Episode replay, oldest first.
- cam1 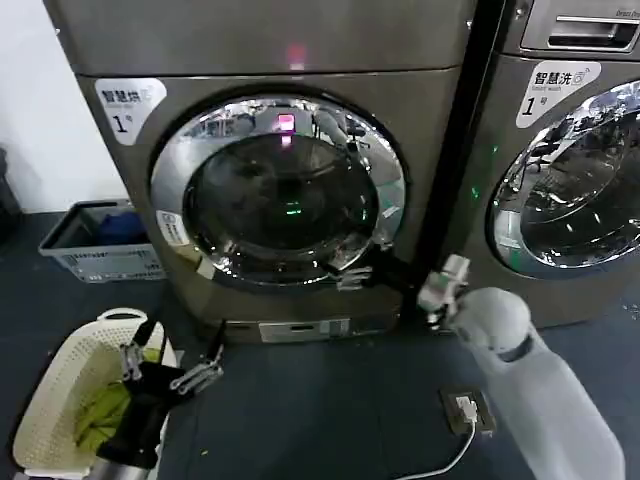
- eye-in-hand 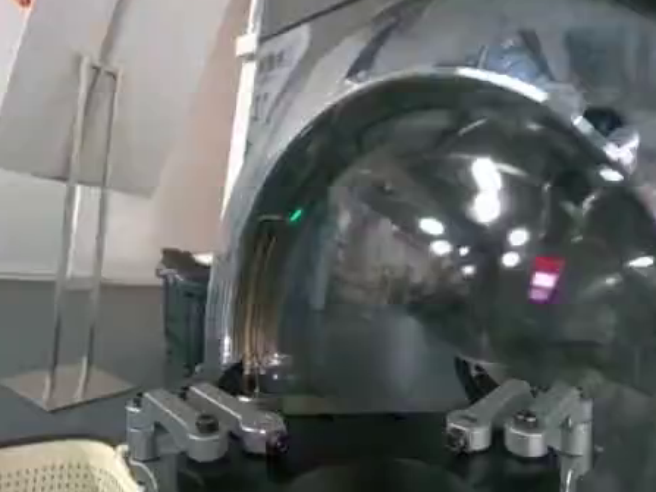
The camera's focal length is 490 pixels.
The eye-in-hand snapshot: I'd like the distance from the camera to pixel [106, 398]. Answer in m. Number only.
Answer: 1.50
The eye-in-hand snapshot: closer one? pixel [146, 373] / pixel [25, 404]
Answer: pixel [25, 404]
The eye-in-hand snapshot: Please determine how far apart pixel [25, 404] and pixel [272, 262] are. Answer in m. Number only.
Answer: 1.25
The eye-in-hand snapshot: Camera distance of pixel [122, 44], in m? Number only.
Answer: 1.51
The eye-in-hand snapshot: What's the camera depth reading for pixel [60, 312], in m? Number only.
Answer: 1.47
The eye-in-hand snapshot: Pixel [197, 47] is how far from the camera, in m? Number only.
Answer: 1.73
